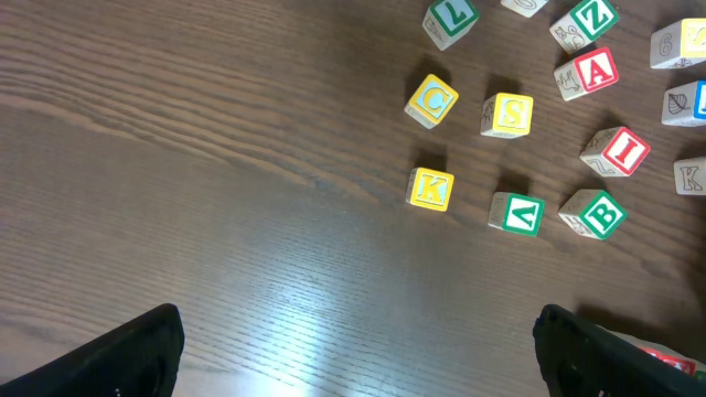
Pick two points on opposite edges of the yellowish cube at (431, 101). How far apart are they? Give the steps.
Actual size ≈ 3.0 cm
Edges: (417, 91), (447, 114)
Apparent size = sqrt((447 - 417)^2 + (114 - 91)^2) = 38 px
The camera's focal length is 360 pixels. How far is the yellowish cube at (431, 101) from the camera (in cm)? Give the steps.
Depth = focal length * actual size / apparent size = 360 * 3.0 / 38 = 28.4 cm
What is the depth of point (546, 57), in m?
0.310
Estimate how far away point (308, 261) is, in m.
0.319
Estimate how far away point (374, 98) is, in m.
0.311
